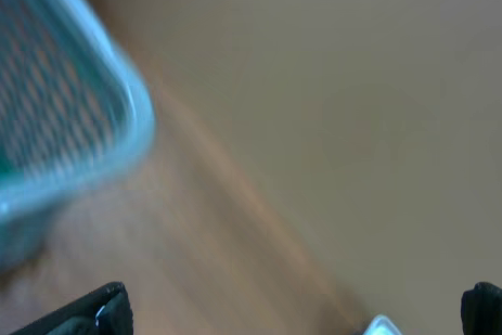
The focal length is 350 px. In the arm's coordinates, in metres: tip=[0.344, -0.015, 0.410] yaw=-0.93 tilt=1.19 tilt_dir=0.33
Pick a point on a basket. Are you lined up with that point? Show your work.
Basket: at (132, 90)
Spot straight below the gripper: below the picture
Error right in the picture ~ -0.053 m
Error up in the picture ~ 0.189 m
Picture right, in the arm's axes = (cos(yaw), sin(yaw)) = (cos(-0.93), sin(-0.93)) = (0.598, -0.802)
Picture up, in the arm's axes = (-sin(yaw), cos(yaw)) = (0.802, 0.598)
Move = error right * picture right + error up * picture up = -0.053 * (0.598, -0.802) + 0.189 * (0.802, 0.598) = (0.120, 0.156) m
Target = tip + move = (0.344, -0.015) + (0.120, 0.156) = (0.464, 0.141) m
Length of the move = sqrt(0.120**2 + 0.156**2) = 0.197 m
Lined up (within 0.02 m)? 0.197 >= 0.02, so no
